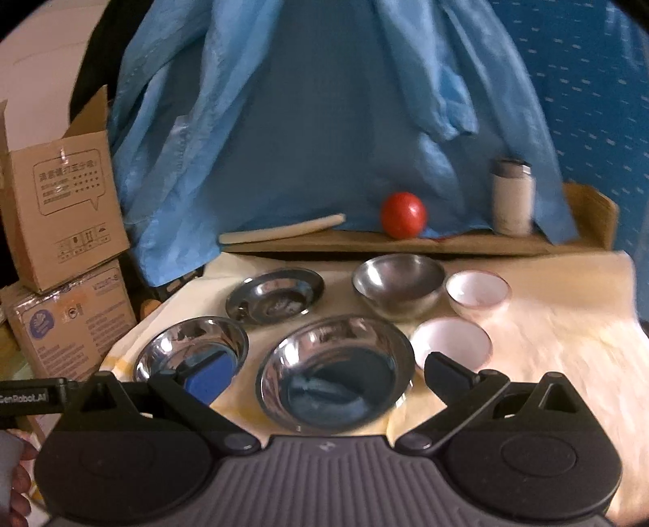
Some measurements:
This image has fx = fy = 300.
Give the depth of the white cylinder near x=512, y=197 relative to the camera. It may not be in the frame, in which case answer 'NOT_FOUND'.
approximately 0.359m
Compute the depth of the red tomato in camera coordinates. It may not be in the frame, in which case answer 'NOT_FOUND'.
approximately 0.414m
How far away from the viewer does the large plate near x=191, y=349 sit? It may not be in the frame, in which case answer 'NOT_FOUND'.
approximately 0.376m
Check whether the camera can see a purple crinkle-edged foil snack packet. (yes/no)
no
Find a steel bowl. Give the pixel, then the depth in meters. It may not be in the frame, in which case answer 'NOT_FOUND'.
x=400, y=290, 0.402m
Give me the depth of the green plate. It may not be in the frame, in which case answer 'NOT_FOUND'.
NOT_FOUND
